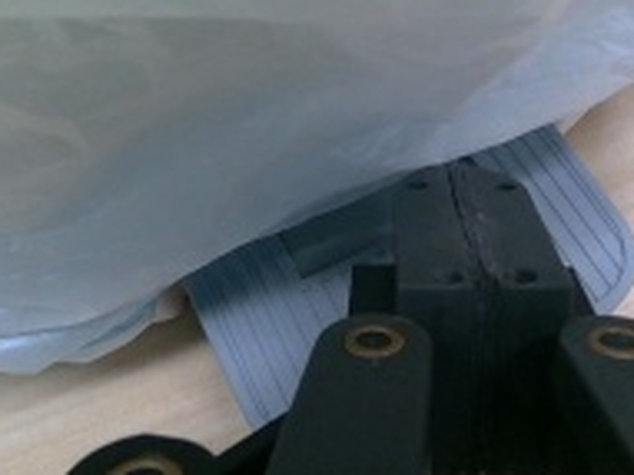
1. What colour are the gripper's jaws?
Black
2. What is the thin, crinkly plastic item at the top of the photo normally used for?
Carrying or holding things
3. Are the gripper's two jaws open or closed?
Closed
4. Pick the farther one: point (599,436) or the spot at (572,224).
the spot at (572,224)
